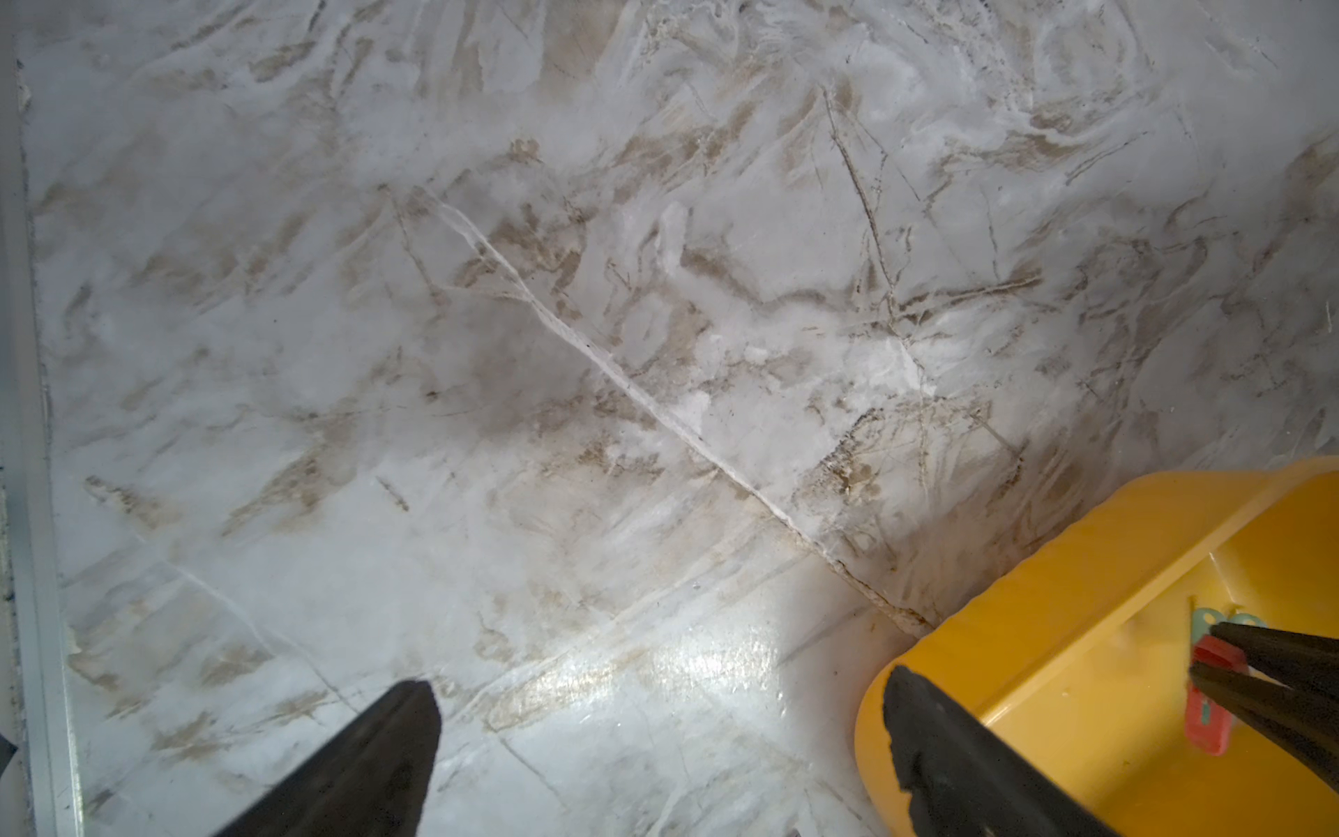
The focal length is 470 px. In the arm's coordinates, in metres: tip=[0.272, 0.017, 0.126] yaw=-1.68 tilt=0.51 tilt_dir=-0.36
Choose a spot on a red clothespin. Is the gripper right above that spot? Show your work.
Red clothespin: pixel (1208, 713)
Where the gripper would land: (627, 562)
Error right in the image ≈ 0.242 m
Error up in the image ≈ -0.057 m
Image right, in the arm's axes = (cos(yaw), sin(yaw)) = (cos(-1.68), sin(-1.68)) = (-0.109, -0.994)
Image up, in the arm's axes = (-sin(yaw), cos(yaw)) = (0.994, -0.109)
Move = error right × image right + error up × image up = 0.242 × (-0.109, -0.994) + (-0.057) × (0.994, -0.109) = (-0.083, -0.234) m
New position = tip + move = (0.272, 0.017) + (-0.083, -0.234) = (0.189, -0.217) m
Distance to move = √((-0.083)² + (-0.234)²) = 0.248 m
Lined up (within 0.02 m)? 0.248 ≥ 0.02, so no
